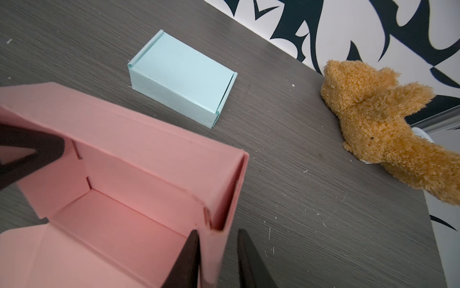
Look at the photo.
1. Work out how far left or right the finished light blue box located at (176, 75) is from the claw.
Left 2.6 inches.
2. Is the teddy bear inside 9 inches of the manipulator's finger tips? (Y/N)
N.
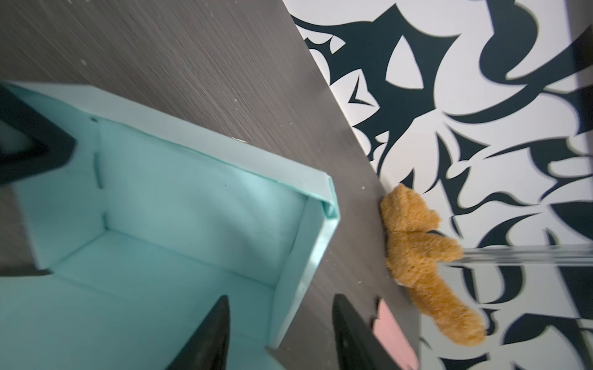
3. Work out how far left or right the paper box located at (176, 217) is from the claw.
Left 2.9 inches.
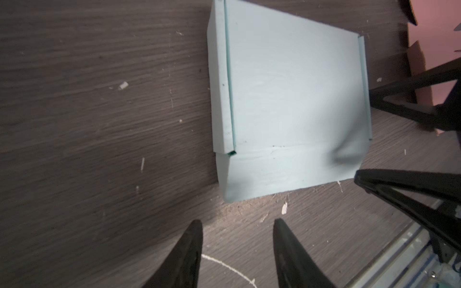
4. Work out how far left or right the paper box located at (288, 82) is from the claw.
Right 1.7 inches.
